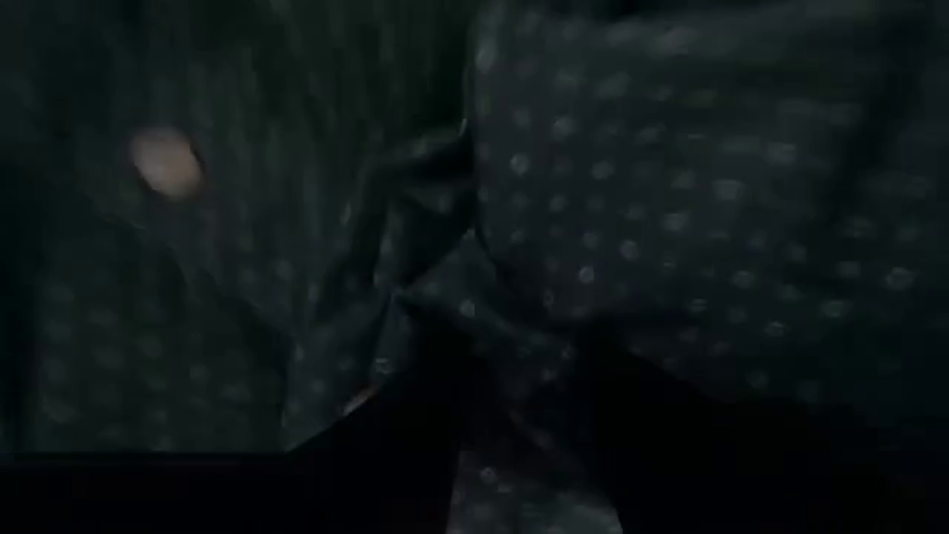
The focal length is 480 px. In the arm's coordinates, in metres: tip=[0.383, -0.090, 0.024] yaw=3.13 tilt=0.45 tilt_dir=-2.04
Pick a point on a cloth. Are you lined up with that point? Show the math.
Cloth: at (519, 356)
Where the gripper would land: (522, 350)
Gap right in the image: about -0.003 m
Gap up in the image: about 0.000 m
Image right, in the arm's axes = (cos(yaw), sin(yaw)) = (cos(3.13), sin(3.13)) = (-1.000, 0.012)
Image up, in the arm's axes = (-sin(yaw), cos(yaw)) = (-0.012, -1.000)
Move = gap right * image right + gap up * image up = -0.003 * (-1.000, 0.012) + 0.000 * (-0.012, -1.000) = (0.003, 0.000) m
Goal = tip + move = (0.383, -0.090) + (0.003, 0.000) = (0.386, -0.090) m
Length of the move = sqrt(0.003^2 + 0.000^2) = 0.003 m
Lined up (within 0.02 m)? 0.003 < 0.02, so yes
